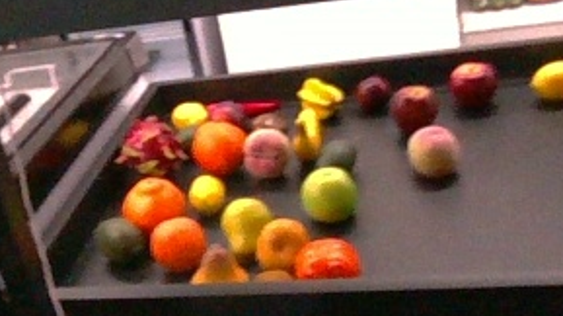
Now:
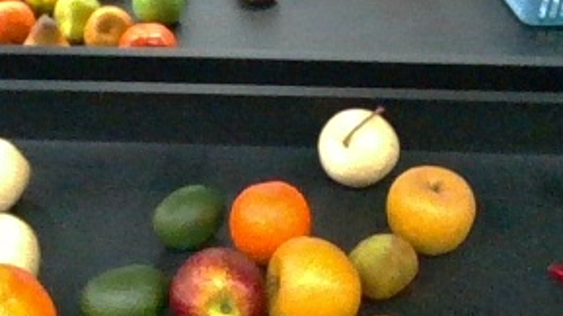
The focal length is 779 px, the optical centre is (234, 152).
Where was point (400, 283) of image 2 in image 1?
out of view
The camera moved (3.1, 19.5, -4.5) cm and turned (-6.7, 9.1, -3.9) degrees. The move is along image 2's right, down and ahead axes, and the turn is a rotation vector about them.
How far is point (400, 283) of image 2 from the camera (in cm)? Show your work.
Match in image 1: out of view, so can't triangulate
Depth by eye ≈ 71.6 cm
